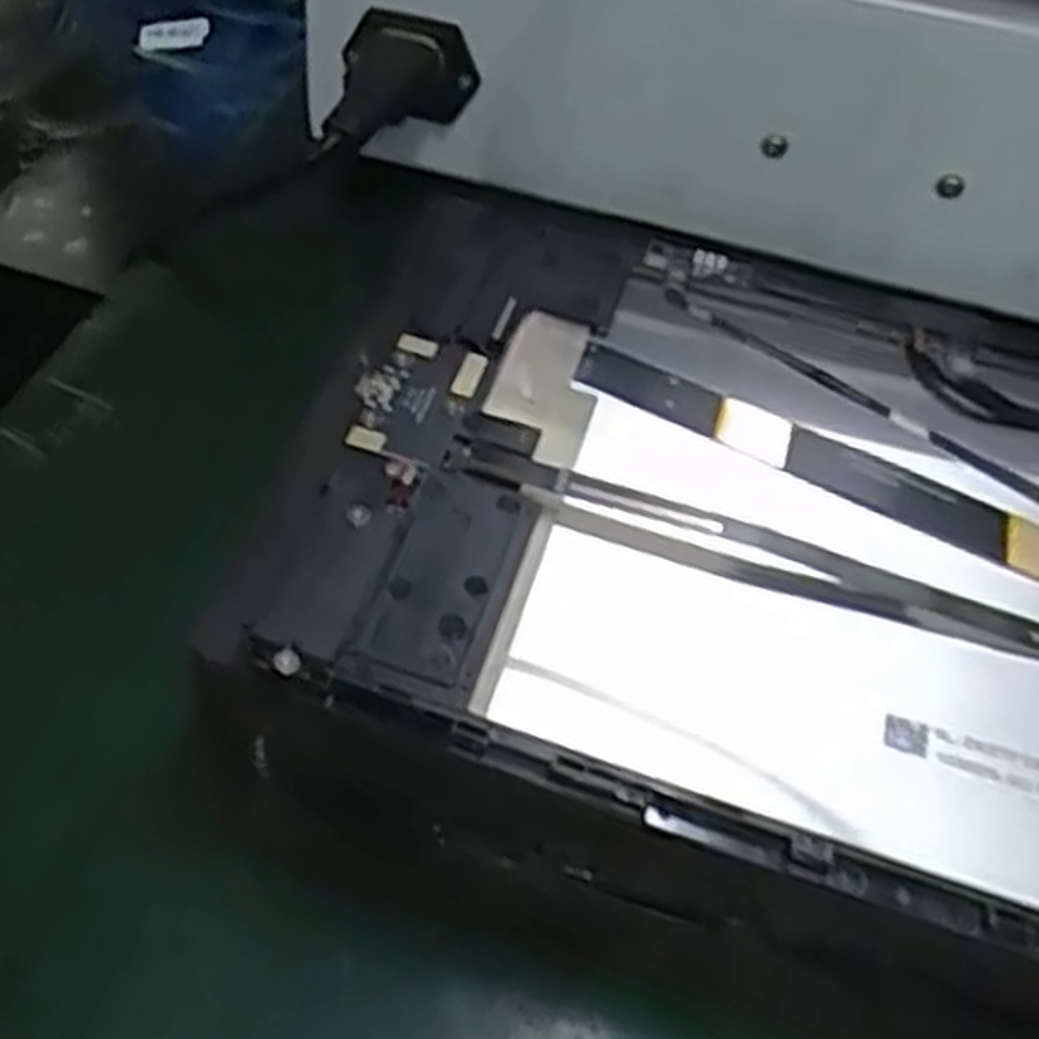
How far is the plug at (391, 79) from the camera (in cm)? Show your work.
Edge pixels: (342, 79), (480, 79)
Physical size: about 4.2 cm
Size in the image = 480 - 342 = 138 px
Focal length: about 1260 px
Depth = focal length * physical size / size in the image = 1260 * 4.2 / 138 = 38.3 cm
